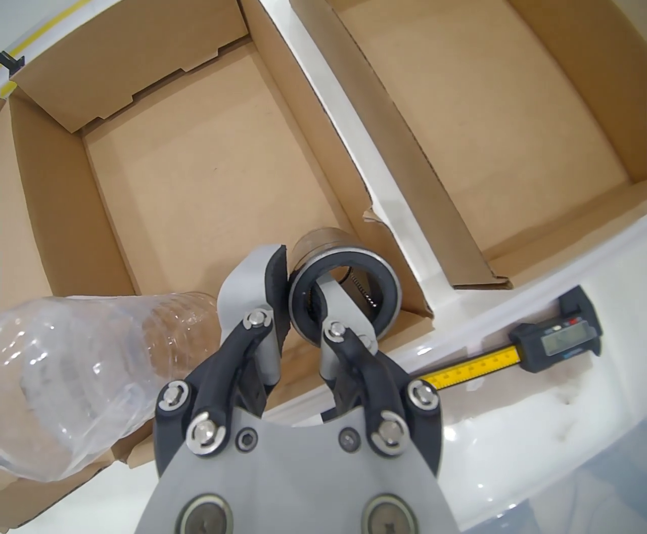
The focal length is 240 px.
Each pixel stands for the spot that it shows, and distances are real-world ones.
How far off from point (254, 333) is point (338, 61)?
8.74 inches

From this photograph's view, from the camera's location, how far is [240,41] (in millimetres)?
224

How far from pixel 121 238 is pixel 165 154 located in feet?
0.295

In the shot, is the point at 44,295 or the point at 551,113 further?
the point at 551,113

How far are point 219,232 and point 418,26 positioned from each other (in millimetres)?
273

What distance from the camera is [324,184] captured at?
0.210m

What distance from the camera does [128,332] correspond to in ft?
0.328

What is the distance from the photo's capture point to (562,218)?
19.2 centimetres

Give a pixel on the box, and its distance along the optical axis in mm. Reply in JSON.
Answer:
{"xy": [201, 177], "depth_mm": 220}

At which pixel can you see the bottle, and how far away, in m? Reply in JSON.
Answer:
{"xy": [76, 380], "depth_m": 0.070}

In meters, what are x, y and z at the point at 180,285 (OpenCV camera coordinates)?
(-0.112, 0.014, 0.215)

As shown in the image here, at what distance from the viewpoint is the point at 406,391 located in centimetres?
7.4

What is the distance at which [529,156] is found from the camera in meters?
0.199

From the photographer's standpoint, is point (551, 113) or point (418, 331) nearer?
point (418, 331)

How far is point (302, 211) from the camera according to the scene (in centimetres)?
21.0

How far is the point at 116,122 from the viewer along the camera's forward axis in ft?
0.758

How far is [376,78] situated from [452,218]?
10.0cm

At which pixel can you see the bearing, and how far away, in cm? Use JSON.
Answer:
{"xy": [388, 299], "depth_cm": 12.3}

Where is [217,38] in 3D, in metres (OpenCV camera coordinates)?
(-0.082, -0.213, 0.209)

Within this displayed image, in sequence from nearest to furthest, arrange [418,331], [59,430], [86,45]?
[59,430] → [418,331] → [86,45]
